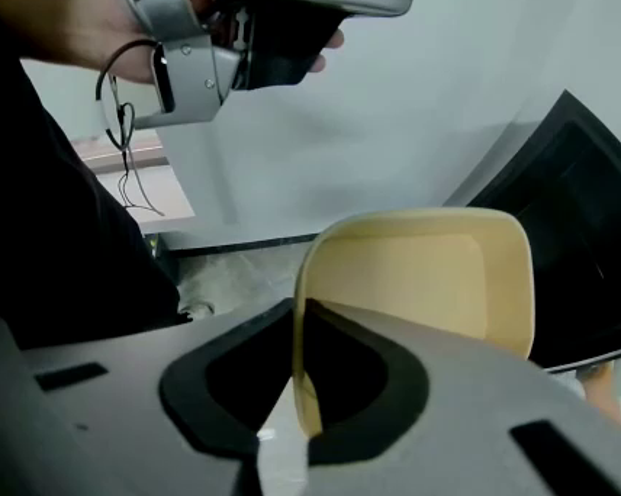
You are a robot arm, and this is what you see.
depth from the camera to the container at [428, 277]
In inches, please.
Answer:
About 6.4in.
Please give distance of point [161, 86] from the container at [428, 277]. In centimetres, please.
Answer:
Close to 22.9cm.
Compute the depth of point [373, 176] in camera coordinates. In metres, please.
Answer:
It's about 0.844m away.
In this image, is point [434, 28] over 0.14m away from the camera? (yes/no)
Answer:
Yes.
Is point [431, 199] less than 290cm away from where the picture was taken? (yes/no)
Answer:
Yes.
